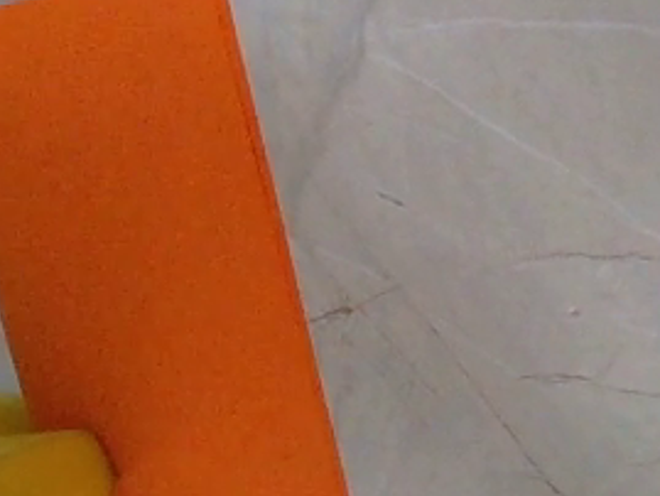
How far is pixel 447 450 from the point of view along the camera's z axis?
0.150 m

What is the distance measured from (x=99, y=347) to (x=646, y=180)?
135 millimetres

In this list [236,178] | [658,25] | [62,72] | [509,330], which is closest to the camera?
[658,25]

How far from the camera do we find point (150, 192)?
0.609ft

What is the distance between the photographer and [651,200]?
112mm

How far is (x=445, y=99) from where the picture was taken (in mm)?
131

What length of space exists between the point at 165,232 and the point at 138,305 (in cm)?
2.0

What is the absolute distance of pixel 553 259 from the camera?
12.5cm

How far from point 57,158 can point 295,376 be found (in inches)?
2.79

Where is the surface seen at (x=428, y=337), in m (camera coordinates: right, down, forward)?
(0.015, 0.013, 0.146)

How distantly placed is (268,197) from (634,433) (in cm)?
7.2

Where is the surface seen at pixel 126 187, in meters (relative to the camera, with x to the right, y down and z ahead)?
(-0.039, -0.012, 0.190)

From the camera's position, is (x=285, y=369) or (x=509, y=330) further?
(x=285, y=369)

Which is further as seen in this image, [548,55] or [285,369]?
[285,369]

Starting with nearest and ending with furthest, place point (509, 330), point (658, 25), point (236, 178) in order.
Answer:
point (658, 25) < point (509, 330) < point (236, 178)

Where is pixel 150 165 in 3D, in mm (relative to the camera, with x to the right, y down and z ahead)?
(-33, -16, 183)

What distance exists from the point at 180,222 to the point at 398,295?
52mm

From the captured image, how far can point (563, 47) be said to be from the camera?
11.5cm

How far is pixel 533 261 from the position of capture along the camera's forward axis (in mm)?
127

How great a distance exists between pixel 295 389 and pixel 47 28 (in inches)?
3.43

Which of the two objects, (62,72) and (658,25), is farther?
(62,72)

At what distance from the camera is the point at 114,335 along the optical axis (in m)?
0.206

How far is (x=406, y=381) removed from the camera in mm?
153
